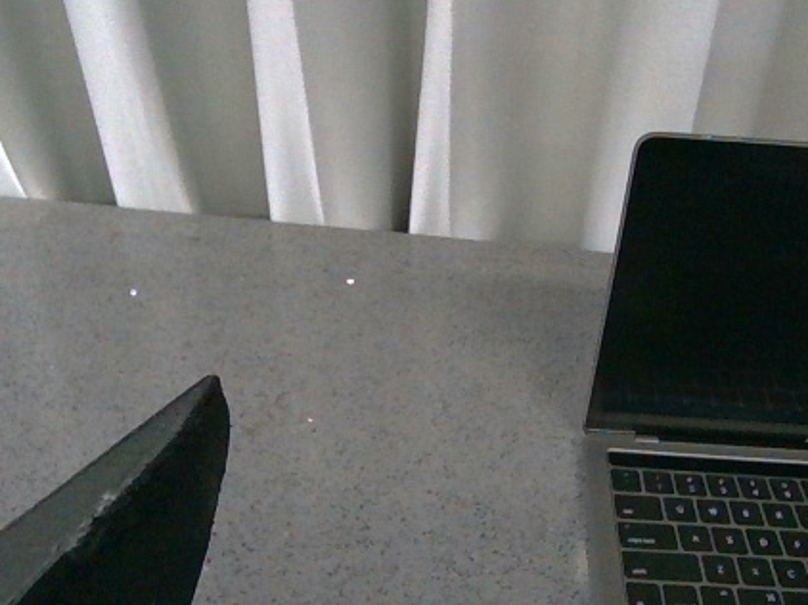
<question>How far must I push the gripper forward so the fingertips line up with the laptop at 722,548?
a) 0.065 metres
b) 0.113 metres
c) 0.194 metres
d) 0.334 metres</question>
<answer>c)</answer>
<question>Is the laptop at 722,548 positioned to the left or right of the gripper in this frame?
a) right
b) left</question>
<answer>a)</answer>
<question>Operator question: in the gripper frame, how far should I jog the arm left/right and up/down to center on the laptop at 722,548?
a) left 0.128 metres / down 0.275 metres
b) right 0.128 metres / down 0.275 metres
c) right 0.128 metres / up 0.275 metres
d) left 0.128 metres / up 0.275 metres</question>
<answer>b)</answer>
